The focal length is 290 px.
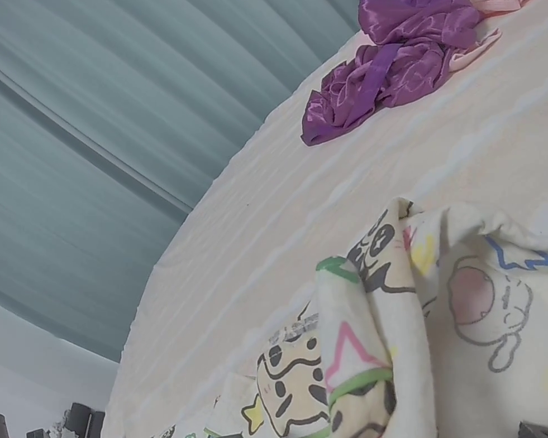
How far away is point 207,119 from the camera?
1500 mm

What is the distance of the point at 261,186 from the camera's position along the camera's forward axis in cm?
50.0

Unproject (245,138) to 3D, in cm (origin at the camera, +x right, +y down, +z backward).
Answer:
(-15.2, -40.9, -154.1)

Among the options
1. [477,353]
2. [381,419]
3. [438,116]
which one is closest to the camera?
[381,419]

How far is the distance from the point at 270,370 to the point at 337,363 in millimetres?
54

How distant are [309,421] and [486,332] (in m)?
0.07

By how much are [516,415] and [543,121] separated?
5.97 inches

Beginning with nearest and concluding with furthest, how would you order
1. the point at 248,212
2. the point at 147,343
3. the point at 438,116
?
the point at 438,116 → the point at 248,212 → the point at 147,343

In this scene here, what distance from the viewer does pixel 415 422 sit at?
4.8 centimetres

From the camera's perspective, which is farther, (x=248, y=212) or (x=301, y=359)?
(x=248, y=212)

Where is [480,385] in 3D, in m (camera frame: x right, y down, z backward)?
(0.066, 0.053, -0.067)

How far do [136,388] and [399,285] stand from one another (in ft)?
2.04

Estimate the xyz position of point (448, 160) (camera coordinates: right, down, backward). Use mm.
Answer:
(102, -40, -157)

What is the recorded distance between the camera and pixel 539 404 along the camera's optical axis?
1.87 inches

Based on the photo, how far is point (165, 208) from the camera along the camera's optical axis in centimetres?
170.0

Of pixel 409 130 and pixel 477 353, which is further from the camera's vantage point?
pixel 409 130

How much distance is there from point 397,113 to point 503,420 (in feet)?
0.88

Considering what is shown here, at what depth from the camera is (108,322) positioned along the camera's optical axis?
2.07 meters

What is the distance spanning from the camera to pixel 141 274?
189.0cm

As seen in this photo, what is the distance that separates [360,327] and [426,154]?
15.5 cm

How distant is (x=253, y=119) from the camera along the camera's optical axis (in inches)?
59.04

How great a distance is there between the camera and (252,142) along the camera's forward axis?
3.420ft

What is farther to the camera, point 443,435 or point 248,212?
point 248,212
